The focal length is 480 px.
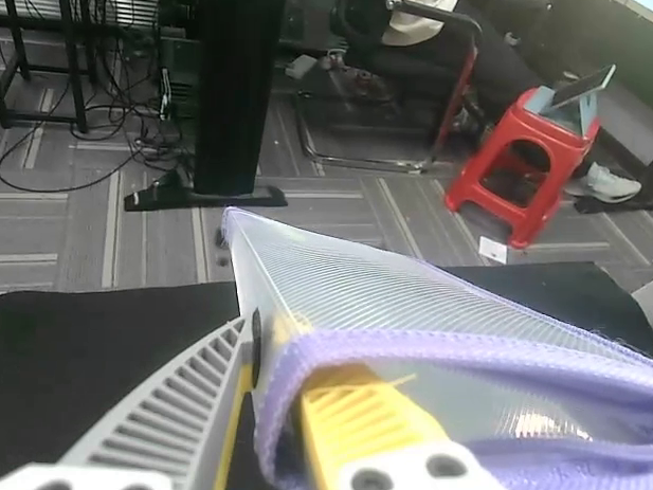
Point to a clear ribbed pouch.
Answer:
(407,305)

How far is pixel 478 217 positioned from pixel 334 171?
51.2 cm

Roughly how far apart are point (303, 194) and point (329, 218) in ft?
0.402

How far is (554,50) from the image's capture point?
6.117ft

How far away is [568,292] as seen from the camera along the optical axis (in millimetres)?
497

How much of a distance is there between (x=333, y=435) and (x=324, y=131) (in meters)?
1.684

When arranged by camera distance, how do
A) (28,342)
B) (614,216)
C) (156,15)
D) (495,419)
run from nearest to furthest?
(495,419) < (28,342) < (156,15) < (614,216)

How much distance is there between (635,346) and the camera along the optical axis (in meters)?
0.467

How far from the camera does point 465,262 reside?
1.480m

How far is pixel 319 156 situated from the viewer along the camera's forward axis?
1615 mm

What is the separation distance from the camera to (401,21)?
1458 mm

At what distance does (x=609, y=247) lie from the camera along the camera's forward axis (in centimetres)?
172.7

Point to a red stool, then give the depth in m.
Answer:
(529, 148), 1.570 m

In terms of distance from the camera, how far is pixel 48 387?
1.033 feet

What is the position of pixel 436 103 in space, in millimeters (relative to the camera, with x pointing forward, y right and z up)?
(1745, 397, 512)

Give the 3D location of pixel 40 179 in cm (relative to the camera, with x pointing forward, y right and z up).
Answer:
(124.8, -75.6, 17.4)

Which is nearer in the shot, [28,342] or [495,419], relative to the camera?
[495,419]

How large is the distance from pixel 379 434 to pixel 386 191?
1550 mm

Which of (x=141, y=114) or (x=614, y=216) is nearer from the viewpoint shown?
(x=141, y=114)
